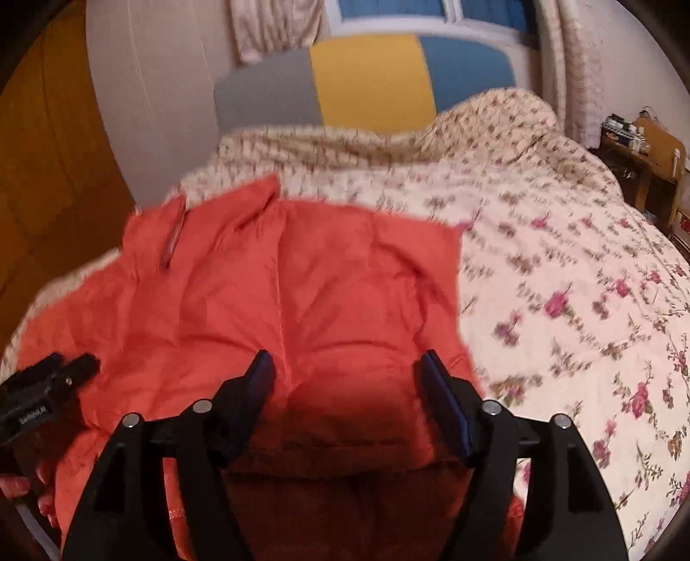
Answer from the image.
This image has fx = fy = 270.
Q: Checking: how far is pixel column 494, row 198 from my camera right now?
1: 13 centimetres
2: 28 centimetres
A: 2
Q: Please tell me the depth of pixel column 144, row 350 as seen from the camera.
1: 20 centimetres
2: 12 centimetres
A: 2
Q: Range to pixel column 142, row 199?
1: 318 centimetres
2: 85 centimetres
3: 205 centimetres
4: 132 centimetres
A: 4
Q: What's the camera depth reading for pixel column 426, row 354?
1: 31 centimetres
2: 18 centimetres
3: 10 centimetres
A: 3
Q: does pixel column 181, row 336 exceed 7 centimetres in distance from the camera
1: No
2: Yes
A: 2
